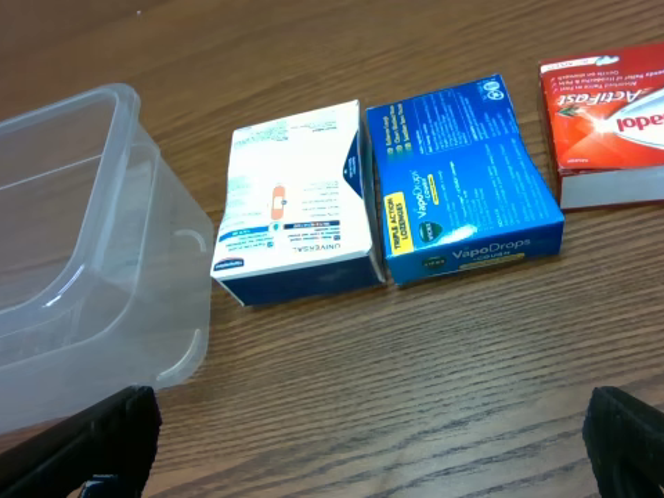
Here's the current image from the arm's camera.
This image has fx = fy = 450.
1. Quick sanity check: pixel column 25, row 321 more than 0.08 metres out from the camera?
Yes.
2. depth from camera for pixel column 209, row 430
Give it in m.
0.220
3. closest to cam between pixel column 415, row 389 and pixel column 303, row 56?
pixel column 415, row 389
